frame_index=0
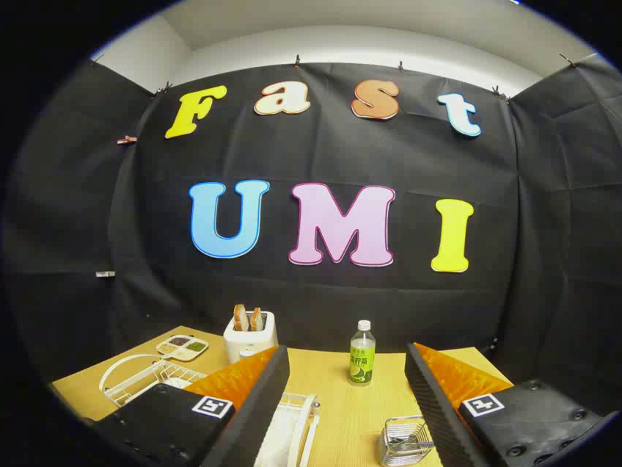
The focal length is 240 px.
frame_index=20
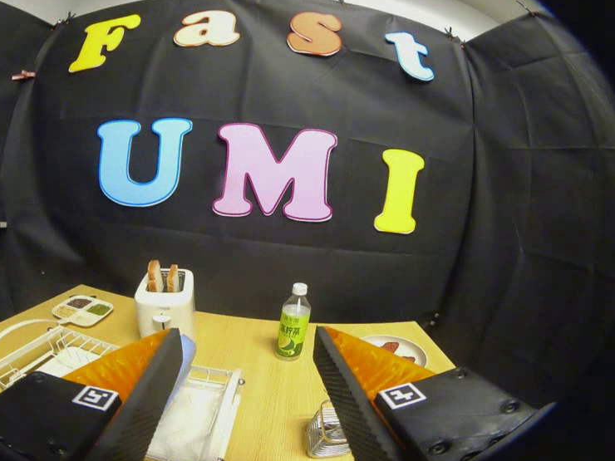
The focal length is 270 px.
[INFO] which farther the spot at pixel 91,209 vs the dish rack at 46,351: The spot at pixel 91,209
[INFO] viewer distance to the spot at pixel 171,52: 615 millimetres
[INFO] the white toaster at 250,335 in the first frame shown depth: 498 millimetres
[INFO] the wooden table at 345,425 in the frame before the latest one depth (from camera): 327 millimetres
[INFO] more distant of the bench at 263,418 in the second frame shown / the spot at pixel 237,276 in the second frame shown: The spot at pixel 237,276 in the second frame shown
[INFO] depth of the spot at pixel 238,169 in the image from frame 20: 715 millimetres
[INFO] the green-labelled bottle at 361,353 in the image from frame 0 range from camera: 467 millimetres
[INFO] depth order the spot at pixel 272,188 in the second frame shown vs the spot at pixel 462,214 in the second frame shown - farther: The spot at pixel 462,214 in the second frame shown
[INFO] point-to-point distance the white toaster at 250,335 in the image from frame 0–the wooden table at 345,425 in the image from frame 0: 314 millimetres
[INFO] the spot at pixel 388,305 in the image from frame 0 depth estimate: 739 millimetres
